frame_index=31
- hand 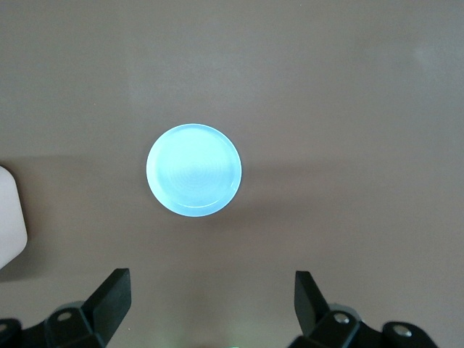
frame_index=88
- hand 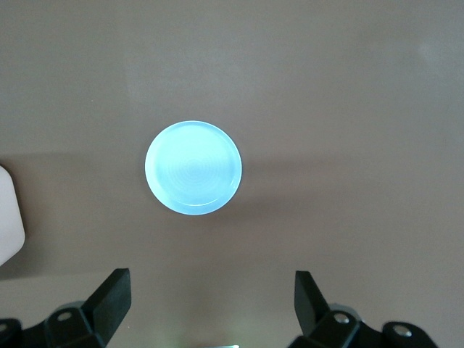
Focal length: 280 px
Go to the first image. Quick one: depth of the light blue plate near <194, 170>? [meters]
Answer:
0.558 m
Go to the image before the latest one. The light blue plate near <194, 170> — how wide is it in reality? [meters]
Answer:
0.184 m
